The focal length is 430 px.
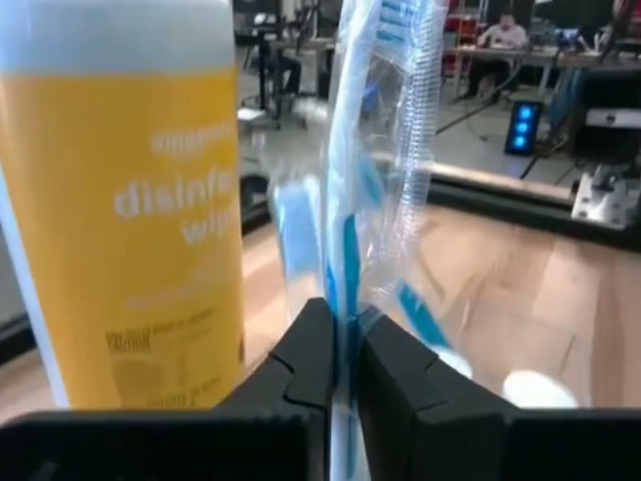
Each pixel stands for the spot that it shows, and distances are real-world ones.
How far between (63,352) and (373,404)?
17.0 centimetres

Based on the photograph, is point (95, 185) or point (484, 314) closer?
point (95, 185)

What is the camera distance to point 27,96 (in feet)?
0.451

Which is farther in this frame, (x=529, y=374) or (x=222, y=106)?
(x=529, y=374)

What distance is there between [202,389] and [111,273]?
0.251 ft

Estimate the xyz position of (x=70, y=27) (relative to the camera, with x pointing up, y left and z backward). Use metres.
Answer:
(0.067, 0.079, -0.132)

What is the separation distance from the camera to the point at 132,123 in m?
0.150

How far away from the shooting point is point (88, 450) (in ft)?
0.113

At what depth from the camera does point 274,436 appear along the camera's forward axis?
3.5cm

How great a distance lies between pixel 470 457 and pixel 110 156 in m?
0.151

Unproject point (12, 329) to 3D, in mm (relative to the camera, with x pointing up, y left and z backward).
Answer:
(-62, 216, -290)

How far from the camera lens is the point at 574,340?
1.113ft

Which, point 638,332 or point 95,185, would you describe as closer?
point 95,185

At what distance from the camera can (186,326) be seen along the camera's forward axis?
0.192m

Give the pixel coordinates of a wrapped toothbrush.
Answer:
[374,174]

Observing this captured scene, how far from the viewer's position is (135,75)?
0.144 metres

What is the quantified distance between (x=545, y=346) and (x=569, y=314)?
5.9cm

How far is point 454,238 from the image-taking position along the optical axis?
1.640ft
